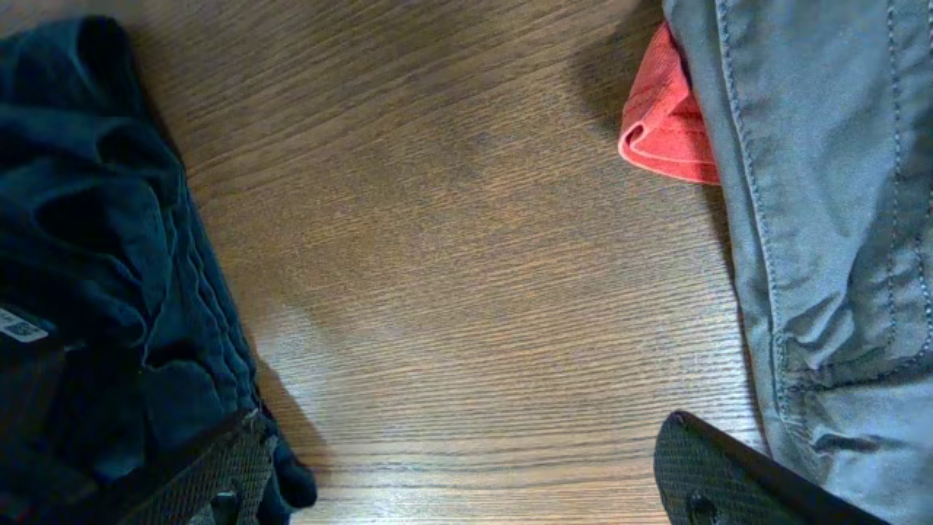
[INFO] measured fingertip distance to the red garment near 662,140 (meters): 0.112
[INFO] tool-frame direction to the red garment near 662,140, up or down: up
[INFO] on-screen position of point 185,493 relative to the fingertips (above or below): below
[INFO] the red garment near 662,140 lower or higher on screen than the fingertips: higher
